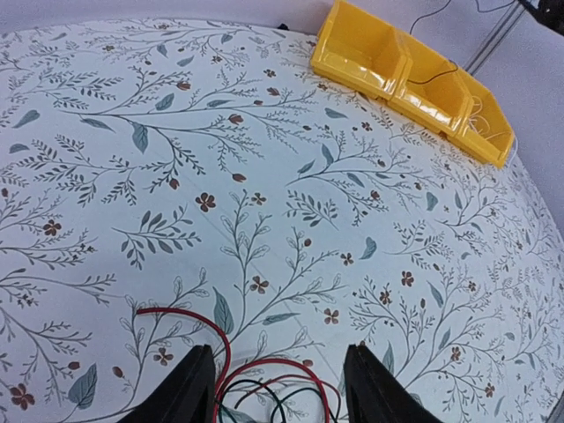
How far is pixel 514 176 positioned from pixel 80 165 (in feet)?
2.30

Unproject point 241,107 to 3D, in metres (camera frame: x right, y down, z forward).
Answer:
(-0.040, -0.107, 0.309)

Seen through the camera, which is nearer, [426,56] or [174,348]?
[174,348]

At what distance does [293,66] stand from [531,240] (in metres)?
0.49

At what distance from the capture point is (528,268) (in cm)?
35.1

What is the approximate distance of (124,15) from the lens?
0.36 metres

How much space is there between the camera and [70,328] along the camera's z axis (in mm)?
156

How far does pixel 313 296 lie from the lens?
0.744 feet

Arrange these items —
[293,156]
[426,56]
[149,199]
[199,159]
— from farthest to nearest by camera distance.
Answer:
[426,56] > [293,156] > [199,159] > [149,199]

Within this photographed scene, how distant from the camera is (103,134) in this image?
239mm

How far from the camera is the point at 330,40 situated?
463mm

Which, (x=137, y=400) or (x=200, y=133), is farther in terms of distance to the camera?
(x=200, y=133)

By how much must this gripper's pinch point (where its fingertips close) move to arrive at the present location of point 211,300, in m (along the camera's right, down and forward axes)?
(-0.048, 0.013, 0.108)

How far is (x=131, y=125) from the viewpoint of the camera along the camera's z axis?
0.25 m

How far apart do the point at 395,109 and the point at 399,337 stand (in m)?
0.33

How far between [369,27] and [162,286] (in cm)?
49.9

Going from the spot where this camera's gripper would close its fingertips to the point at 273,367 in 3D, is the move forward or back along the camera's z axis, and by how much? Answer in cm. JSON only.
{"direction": "forward", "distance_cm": 9.6}

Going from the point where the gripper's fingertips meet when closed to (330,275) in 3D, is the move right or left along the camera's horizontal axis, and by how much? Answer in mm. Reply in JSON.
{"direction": "right", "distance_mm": 42}

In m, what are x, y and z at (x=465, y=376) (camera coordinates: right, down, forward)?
(0.186, 0.169, 0.227)

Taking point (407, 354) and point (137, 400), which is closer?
point (137, 400)

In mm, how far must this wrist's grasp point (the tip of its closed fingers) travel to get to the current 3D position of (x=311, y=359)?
124

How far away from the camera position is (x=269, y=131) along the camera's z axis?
30.4 centimetres

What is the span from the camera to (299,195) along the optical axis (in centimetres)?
27.3

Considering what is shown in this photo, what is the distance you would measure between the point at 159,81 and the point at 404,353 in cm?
36.4

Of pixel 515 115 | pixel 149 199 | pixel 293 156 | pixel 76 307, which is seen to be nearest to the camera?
pixel 76 307

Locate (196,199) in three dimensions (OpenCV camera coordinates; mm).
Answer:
(-67, -6, 238)
